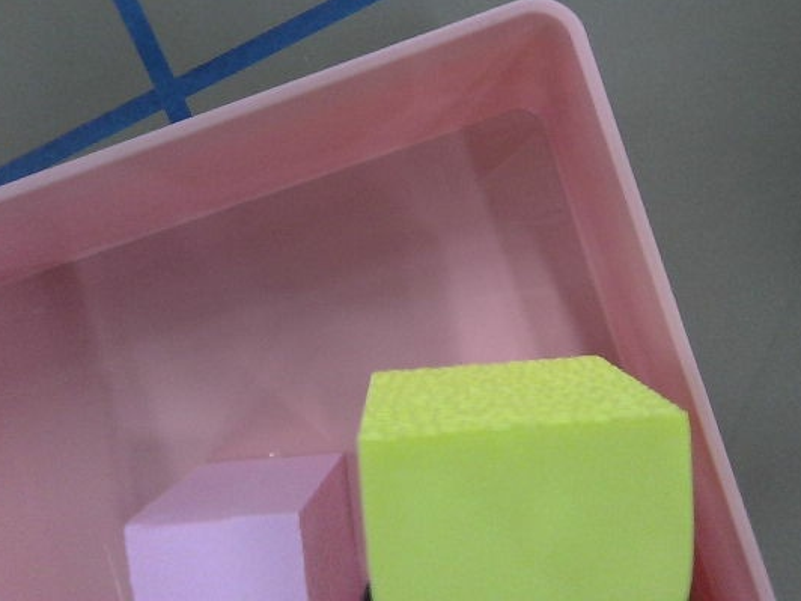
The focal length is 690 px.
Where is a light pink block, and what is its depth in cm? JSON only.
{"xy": [246, 529], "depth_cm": 23.5}
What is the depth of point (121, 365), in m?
0.30
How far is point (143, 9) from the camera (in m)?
0.30
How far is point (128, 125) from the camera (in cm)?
30.6
